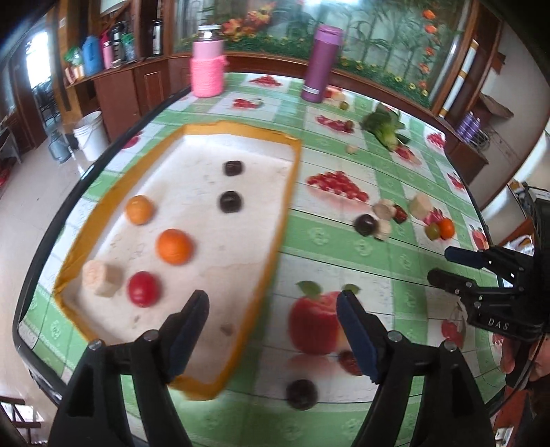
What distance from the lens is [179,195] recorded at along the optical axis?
0.234 meters

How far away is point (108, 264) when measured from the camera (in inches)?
6.79

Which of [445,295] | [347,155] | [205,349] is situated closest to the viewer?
[205,349]

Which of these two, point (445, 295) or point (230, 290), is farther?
point (445, 295)

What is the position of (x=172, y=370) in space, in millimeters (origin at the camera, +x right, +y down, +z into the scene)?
(-37, 49, 60)

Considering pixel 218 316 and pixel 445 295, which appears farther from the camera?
pixel 445 295

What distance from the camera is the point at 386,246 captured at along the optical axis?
0.789 feet

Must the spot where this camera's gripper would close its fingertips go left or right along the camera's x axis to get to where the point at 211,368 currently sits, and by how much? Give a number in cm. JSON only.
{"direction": "left", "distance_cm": 4.9}

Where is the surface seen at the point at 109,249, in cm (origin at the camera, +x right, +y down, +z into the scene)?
(-17.8, 1.4, 18.1)

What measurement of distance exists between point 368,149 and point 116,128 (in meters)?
1.742

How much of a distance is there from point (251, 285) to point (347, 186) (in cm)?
19.8

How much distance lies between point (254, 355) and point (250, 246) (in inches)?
4.15

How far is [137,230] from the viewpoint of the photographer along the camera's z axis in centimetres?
20.0

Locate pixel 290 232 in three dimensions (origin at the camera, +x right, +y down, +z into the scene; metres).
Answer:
(0.021, -0.005, 0.229)

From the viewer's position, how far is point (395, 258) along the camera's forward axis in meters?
0.233

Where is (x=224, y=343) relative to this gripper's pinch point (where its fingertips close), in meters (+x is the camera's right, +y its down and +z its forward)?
(-0.039, 0.054, 0.026)

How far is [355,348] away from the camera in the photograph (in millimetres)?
79

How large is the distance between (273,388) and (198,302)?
0.372ft

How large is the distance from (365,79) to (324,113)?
929 millimetres

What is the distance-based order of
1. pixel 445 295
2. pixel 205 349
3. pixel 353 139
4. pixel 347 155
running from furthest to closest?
pixel 353 139 → pixel 347 155 → pixel 445 295 → pixel 205 349

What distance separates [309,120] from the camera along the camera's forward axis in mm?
385

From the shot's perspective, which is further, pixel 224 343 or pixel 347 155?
pixel 347 155

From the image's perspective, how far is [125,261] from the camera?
0.179m

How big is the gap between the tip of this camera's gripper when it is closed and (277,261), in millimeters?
78

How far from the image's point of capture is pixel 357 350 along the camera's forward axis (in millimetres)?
77

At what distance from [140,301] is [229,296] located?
0.080 metres

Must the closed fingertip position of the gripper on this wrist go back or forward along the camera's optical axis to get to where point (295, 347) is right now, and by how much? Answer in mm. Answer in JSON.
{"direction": "forward", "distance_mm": 36}
